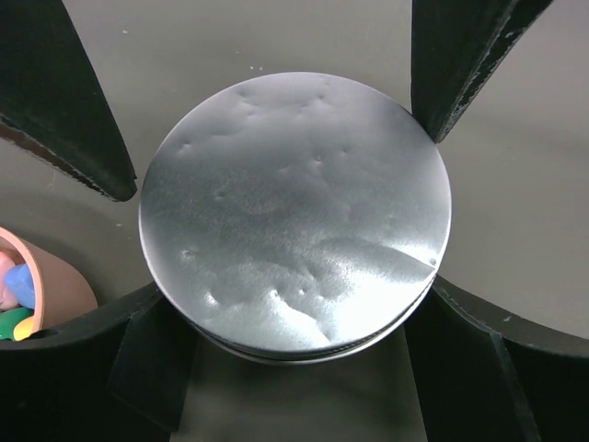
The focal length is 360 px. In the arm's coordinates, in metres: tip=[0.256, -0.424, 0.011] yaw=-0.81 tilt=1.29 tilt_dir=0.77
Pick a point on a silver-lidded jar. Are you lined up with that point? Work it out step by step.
Silver-lidded jar: pixel (294, 212)
Spot straight below the gripper: (301, 267)
Gap right in the picture ≈ 0.002 m
Gap up in the picture ≈ -0.006 m, ignoring height (the point only appears above the landing spot because of the viewpoint)
Picture right, in the arm's axes = (cos(yaw), sin(yaw)) = (cos(-0.81), sin(-0.81)) = (0.689, -0.724)
Picture up, in the arm's axes = (-sin(yaw), cos(yaw)) = (0.724, 0.689)
Move = gap right × picture right + gap up × picture up = 0.002 × (0.689, -0.724) + (-0.006) × (0.724, 0.689) = (-0.003, -0.006) m
Target = tip + move = (0.256, -0.424) + (-0.003, -0.006) = (0.253, -0.430) m
Distance to move = √((-0.003)² + (-0.006)²) = 0.007 m
Lined up (within 0.02 m)? 0.007 < 0.02, so yes
